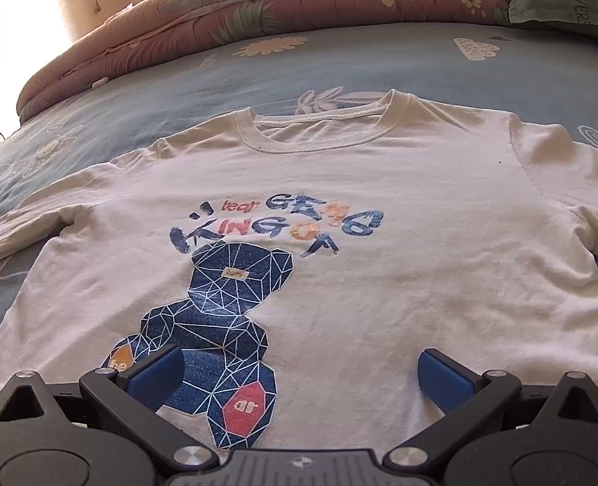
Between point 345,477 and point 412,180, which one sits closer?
point 345,477

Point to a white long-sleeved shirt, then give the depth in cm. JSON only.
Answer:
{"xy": [363, 202], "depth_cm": 23.4}

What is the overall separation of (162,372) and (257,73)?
51.4cm

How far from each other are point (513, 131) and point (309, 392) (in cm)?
25.7

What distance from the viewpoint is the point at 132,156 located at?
39.6 centimetres

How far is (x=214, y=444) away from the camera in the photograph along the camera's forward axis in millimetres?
140

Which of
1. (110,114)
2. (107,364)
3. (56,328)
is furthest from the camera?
(110,114)

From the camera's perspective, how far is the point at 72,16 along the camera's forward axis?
1741mm

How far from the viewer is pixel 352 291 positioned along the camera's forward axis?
185 mm

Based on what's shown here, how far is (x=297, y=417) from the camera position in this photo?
14.3cm

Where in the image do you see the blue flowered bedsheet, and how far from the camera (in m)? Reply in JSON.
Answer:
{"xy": [363, 56], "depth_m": 0.491}

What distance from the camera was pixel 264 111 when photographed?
0.401 meters

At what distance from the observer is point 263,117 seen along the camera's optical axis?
14.87 inches

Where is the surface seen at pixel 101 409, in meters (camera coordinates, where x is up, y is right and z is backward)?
(-0.036, -0.043, -0.066)

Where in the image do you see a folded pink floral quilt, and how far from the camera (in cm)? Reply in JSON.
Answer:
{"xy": [265, 1], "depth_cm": 73.4}

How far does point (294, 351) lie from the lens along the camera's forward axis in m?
0.167

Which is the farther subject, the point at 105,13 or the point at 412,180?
the point at 105,13

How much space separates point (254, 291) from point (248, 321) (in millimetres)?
23

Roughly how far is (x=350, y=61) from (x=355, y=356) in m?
0.455

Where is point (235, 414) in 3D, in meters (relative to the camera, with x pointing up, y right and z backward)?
(-0.076, -0.029, -0.149)
